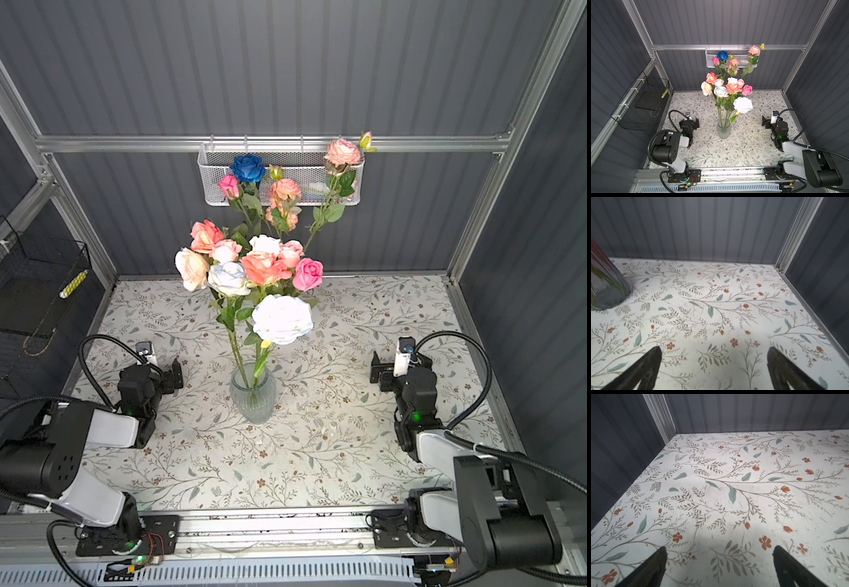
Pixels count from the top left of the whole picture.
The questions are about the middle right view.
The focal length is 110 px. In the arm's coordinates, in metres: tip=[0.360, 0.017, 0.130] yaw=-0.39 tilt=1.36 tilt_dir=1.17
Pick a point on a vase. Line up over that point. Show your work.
Vase: at (593, 284)
Spot straight below the gripper: (708, 388)
Offset right in the picture: about -0.249 m
Offset up in the picture: about 0.148 m
Picture right, in the arm's axes = (cos(yaw), sin(yaw)) = (cos(-0.39), sin(-0.39)) = (0.925, -0.380)
Picture up, in the arm's axes = (-sin(yaw), cos(yaw)) = (0.380, 0.925)
Move = offset right * picture right + offset up * picture up = -0.249 * (0.925, -0.380) + 0.148 * (0.380, 0.925) = (-0.174, 0.232) m
Target = tip + move = (0.360, 0.017) + (-0.174, 0.232) = (0.186, 0.249) m
Distance to move = sqrt((-0.174)^2 + 0.232^2) = 0.290 m
Lined up already (within 0.02 m)? 0.290 >= 0.02, so no
